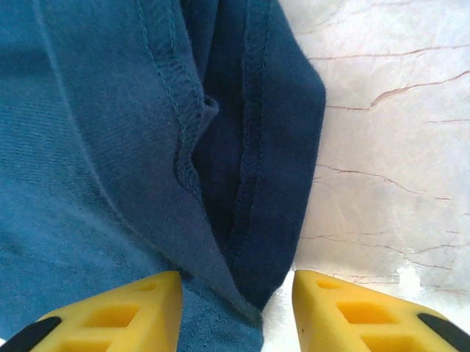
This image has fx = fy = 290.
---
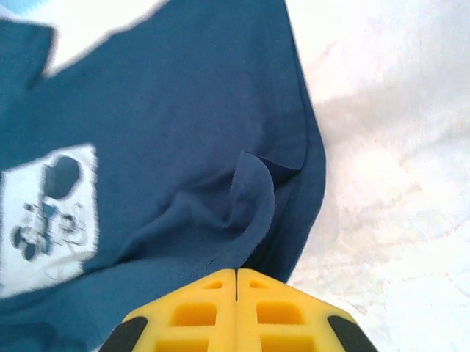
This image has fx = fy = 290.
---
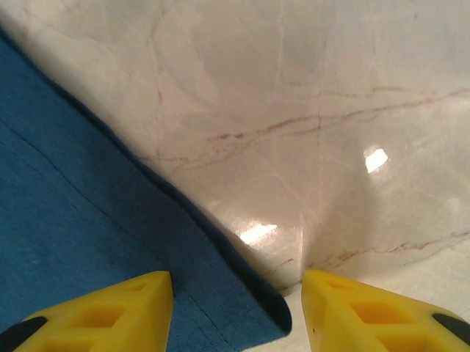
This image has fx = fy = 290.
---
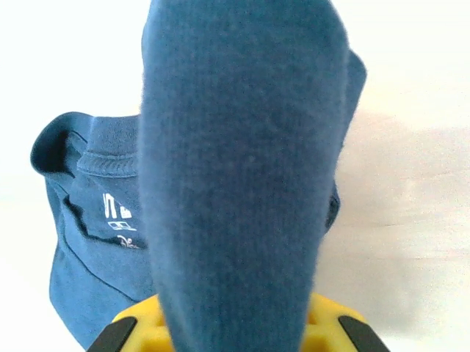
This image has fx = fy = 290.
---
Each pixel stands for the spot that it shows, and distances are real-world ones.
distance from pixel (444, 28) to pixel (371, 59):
0.025 meters
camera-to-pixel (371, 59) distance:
0.119 meters
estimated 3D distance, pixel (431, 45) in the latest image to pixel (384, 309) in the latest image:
0.108 meters
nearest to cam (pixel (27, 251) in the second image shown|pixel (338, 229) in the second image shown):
pixel (338, 229) in the second image shown
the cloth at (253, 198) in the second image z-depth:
0.244 meters
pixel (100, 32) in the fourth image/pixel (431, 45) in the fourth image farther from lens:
pixel (100, 32) in the fourth image
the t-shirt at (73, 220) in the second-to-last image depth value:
0.092 meters
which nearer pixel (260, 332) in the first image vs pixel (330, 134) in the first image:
pixel (330, 134) in the first image
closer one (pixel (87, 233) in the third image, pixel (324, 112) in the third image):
pixel (324, 112) in the third image
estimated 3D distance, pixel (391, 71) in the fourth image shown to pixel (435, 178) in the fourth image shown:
0.046 meters
